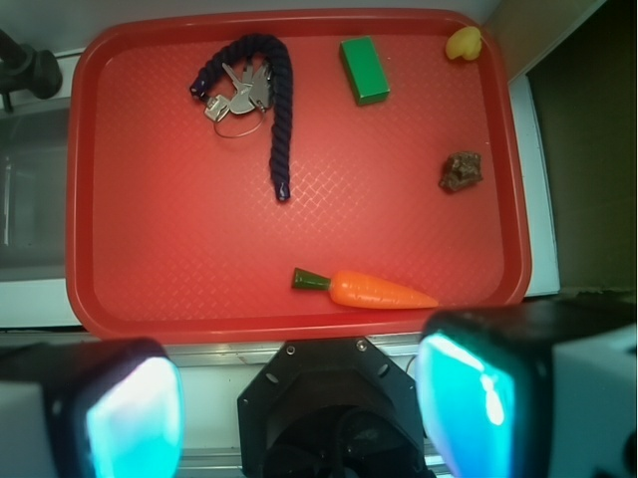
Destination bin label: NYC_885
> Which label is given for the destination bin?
NYC_885
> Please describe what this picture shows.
A red tray holds keys, a dark twisted rope, a green block, a small yellow object, a brown rock-like lump and an orange carrot, with a gripper's glowing fingers at the lower edge.
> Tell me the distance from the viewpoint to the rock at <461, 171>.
29.5 centimeters
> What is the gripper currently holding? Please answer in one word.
Nothing
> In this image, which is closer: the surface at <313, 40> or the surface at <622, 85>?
The surface at <622, 85>
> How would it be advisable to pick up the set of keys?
Grip the bunch firmly together.
